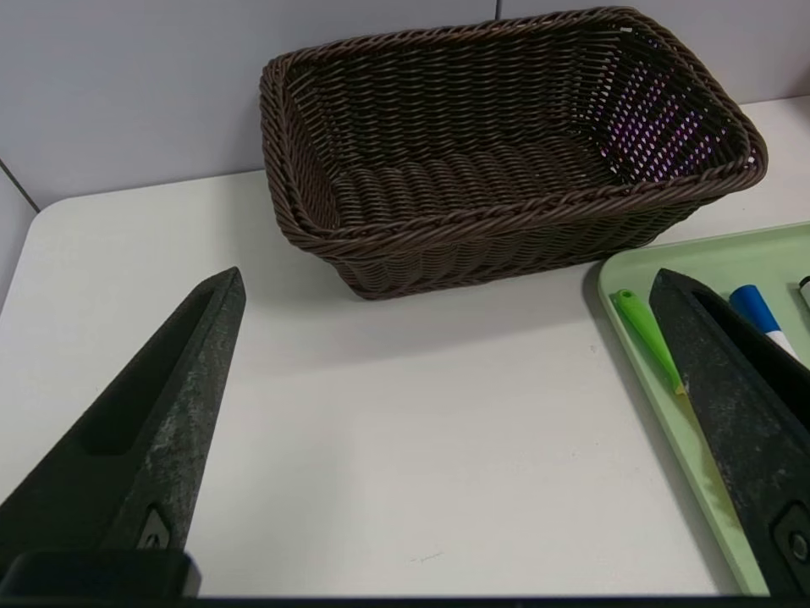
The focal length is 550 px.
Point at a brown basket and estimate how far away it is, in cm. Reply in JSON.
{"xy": [506, 141], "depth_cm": 47.2}
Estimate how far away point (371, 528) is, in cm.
30.2
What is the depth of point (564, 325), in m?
0.37
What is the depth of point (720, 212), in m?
0.43
